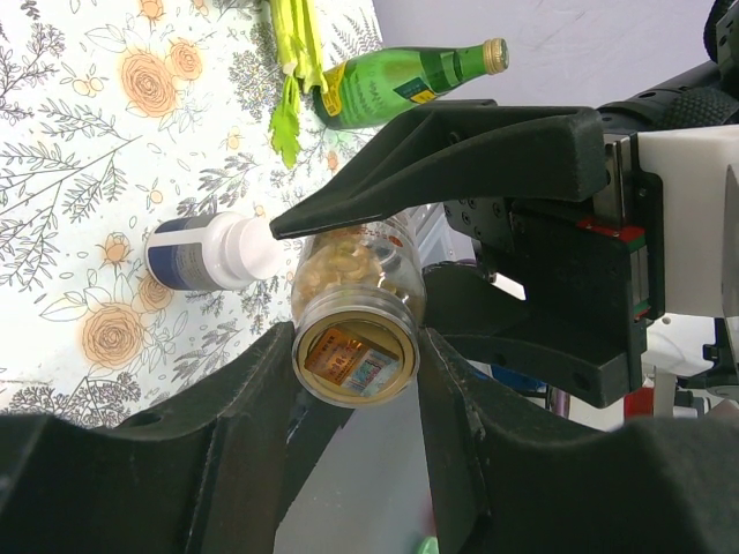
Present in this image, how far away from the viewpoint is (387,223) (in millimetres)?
178

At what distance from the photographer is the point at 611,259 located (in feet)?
0.439

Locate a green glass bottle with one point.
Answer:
[404, 81]

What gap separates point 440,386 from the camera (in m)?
0.106

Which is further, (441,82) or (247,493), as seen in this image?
(441,82)

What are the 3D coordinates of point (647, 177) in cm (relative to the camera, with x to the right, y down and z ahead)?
(7.9, -2.9, 12.4)

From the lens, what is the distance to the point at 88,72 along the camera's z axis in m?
0.274

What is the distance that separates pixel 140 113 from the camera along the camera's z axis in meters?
0.302

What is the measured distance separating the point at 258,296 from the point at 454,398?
1.056ft

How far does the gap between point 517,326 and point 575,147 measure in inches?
3.11

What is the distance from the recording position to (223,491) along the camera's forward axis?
0.071m

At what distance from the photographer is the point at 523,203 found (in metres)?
0.165

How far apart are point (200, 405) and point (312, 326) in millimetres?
55

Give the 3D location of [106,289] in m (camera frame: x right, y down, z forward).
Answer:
(-0.160, 0.005, 0.283)

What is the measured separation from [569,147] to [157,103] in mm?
294

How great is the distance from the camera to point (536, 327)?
0.168 metres

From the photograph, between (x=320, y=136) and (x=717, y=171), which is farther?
(x=320, y=136)

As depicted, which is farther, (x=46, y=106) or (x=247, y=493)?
(x=46, y=106)
